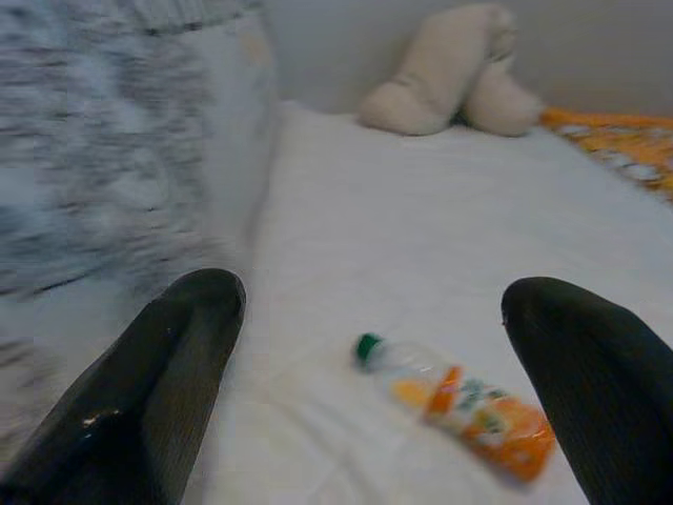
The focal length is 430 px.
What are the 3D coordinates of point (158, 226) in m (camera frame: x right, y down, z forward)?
(-0.099, -0.015, 0.236)

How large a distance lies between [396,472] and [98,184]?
0.294m

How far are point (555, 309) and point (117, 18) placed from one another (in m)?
0.305

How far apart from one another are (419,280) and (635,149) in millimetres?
849

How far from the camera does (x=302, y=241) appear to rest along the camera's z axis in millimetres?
621

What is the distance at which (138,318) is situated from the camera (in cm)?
7.6

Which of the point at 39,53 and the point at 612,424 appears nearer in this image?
the point at 612,424

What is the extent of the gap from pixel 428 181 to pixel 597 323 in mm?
793

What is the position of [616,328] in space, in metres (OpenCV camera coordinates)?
(0.046, 0.012, 0.072)

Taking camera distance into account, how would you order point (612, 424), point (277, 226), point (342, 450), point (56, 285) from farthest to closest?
point (277, 226) → point (342, 450) → point (56, 285) → point (612, 424)

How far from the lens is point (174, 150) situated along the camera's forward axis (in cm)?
28.8

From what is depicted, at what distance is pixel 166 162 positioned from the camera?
0.272 metres

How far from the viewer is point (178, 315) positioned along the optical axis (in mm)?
74

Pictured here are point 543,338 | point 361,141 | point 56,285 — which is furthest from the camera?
point 361,141

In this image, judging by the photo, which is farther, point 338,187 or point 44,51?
point 338,187

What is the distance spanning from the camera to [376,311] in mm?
500

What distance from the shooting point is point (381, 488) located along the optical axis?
12.96 inches

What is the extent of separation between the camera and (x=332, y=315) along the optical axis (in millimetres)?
492

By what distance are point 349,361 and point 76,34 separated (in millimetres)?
337

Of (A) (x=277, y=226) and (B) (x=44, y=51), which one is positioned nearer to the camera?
(B) (x=44, y=51)

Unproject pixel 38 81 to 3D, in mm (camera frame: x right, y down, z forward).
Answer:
(-132, -76, 190)

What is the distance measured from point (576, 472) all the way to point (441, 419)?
1.065 ft

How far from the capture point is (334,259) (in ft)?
1.935
